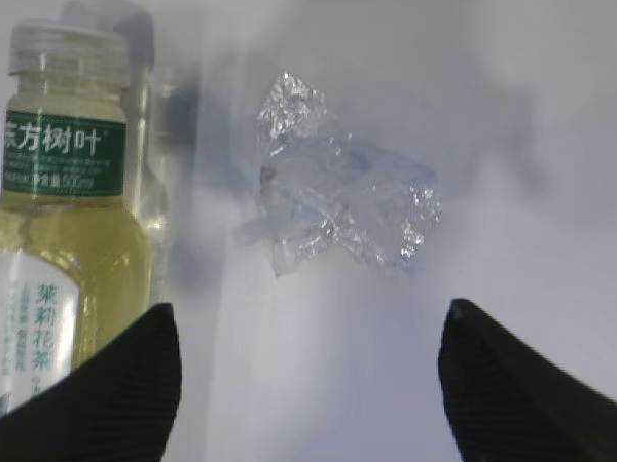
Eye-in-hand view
The spot at pixel (x=27, y=292) appears at a camera distance of 6.5in.
Looking at the spot at pixel (x=89, y=455) and the spot at pixel (x=506, y=169), the camera sits closer to the spot at pixel (x=89, y=455).
From where the picture was taken, the spot at pixel (x=516, y=115) is about 8.6in away.
In camera coordinates, the crumpled plastic sheet @ (x=341, y=198) has a depth of 8.4in.
The z-distance from the camera to the spot at pixel (x=96, y=279) is 6.9in.
Seen from the camera, the spot at pixel (x=310, y=298) lies at a depth of 9.1in.
The straight-line distance between the crumpled plastic sheet @ (x=341, y=198) and the spot at pixel (x=516, y=115) is 3.3in.
The spot at pixel (x=347, y=0) sits 8.4in from the camera.
